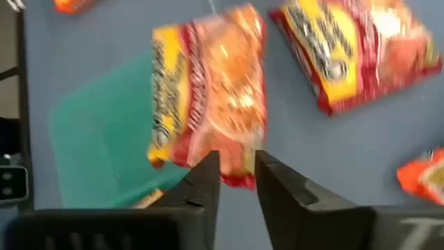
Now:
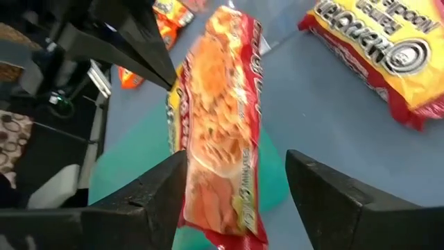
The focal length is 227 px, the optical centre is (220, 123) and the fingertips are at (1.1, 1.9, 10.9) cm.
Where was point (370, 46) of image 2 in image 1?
[318, 56]
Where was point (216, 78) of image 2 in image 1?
[238, 66]
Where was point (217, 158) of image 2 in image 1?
[233, 127]
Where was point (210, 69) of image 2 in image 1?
[234, 58]
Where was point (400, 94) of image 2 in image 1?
[327, 94]
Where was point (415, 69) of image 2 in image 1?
[338, 80]
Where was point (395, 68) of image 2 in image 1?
[329, 77]
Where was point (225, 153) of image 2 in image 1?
[240, 125]
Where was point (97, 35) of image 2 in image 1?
out of view
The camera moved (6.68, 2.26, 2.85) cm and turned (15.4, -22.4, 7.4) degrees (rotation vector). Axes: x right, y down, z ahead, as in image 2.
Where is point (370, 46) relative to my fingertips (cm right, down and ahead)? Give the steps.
Same point in image 1: (318, 56)
Lens distortion: small
Corrected for the turn = (318, 56) rotated by (-15.4, 22.4, -7.4) degrees = (433, 88)
Shift in x = 433 - 370 = 63 px
Pixels from centre = 433 - 220 = 213 px
Depth = (focal length * move right - pixels from centre * move ahead) / shift = (227 * 6.68 - 213 * 2.85) / 63 = (1516.36 - 607.05) / 63 = 909.31 / 63 = 14.4 cm
Right of the camera = (x - centre x) * depth / focal length = (370 - 220) * 14.4 / 227 = 9.5 cm
Down from the camera = (y - centre y) * depth / focal length = (46 - 123) * 14.4 / 227 = -4.9 cm
From the fingertips = (right, down, depth) - fingertips = (9.5, -4.9, 14.4) - (1.1, 1.9, 10.9) = (8.4, -6.8, 3.5) cm
Between the fingers? no
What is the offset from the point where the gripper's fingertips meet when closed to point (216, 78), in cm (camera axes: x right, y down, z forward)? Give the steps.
Same point in image 1: (238, 66)
Lens distortion: small
Corrected for the turn = (238, 66) rotated by (-15.4, 22.4, -7.4) degrees = (329, 118)
Shift in x = 329 - 216 = 113 px
Pixels from centre = 329 - 220 = 109 px
Depth = (focal length * move right - pixels from centre * move ahead) / shift = (227 * 6.68 - 109 * 2.85) / 113 = (1516.36 - 310.65) / 113 = 1205.71 / 113 = 10.7 cm
Right of the camera = (x - centre x) * depth / focal length = (216 - 220) * 10.7 / 227 = -0.2 cm
Down from the camera = (y - centre y) * depth / focal length = (78 - 123) * 10.7 / 227 = -2.1 cm
From the fingertips = (right, down, depth) - fingertips = (-0.2, -2.1, 10.7) - (1.1, 1.9, 10.9) = (-1.3, -4.0, -0.2) cm
Between the fingers? no
